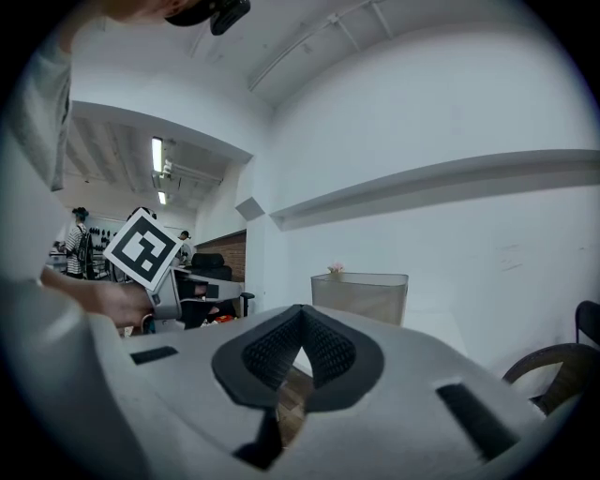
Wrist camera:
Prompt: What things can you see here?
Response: Gripper, square black-and-white marker, bin, chairs, people, ceiling lights, walls

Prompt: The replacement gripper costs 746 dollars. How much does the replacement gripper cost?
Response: 746 dollars

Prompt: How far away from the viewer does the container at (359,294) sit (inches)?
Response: 16.4 in.

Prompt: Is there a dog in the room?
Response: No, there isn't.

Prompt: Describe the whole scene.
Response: A wide fisheye view looks over a pale gripper with dark, textured fingers into a room with white walls. A bin stands against the wall ahead, with part of a dark chair to the right. On the left, an arm and a black-and-white square marker are close to the camera, with people and office furniture further back under ceiling lights.

